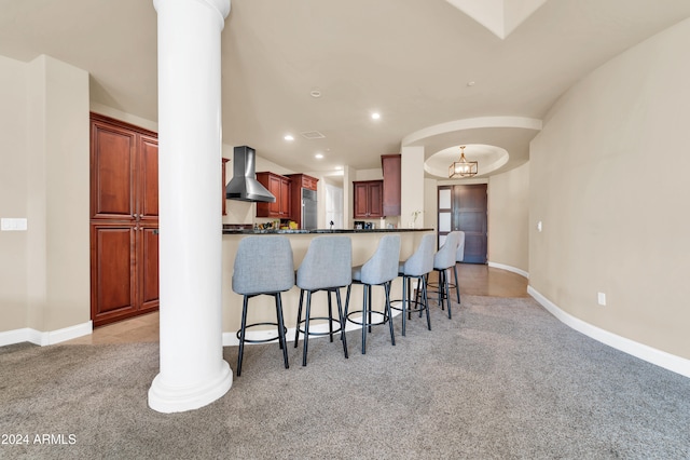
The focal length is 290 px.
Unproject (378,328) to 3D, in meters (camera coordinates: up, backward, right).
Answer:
(-1.01, -2.95, 0.35)

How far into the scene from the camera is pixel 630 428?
4.97ft

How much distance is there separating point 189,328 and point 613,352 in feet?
11.0

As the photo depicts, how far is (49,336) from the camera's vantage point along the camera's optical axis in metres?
2.64

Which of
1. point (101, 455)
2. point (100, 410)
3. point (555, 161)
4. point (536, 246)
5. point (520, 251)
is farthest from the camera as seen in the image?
point (520, 251)

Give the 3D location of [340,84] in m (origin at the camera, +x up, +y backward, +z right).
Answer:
(1.59, -3.16, -0.05)

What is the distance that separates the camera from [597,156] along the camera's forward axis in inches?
111

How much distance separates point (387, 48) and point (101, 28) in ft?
7.53

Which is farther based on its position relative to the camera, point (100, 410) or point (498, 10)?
point (498, 10)

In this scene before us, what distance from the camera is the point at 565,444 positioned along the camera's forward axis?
1.40 metres

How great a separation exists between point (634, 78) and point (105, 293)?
5.50 metres

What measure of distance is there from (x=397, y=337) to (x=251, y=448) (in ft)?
5.42

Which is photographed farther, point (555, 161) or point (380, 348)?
point (555, 161)

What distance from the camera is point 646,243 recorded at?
7.80 feet

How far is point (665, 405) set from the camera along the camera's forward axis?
1.71 m

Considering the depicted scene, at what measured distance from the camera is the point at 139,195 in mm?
3432

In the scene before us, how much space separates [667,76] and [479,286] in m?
3.62

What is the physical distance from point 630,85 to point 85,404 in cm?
469

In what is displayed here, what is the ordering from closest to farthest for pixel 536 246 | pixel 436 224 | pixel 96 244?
pixel 96 244, pixel 536 246, pixel 436 224

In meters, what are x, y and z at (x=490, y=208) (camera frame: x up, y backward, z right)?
(0.57, -7.74, 3.90)

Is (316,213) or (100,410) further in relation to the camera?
(316,213)

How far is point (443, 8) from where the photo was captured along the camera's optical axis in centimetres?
208

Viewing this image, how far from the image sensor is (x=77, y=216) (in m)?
2.80
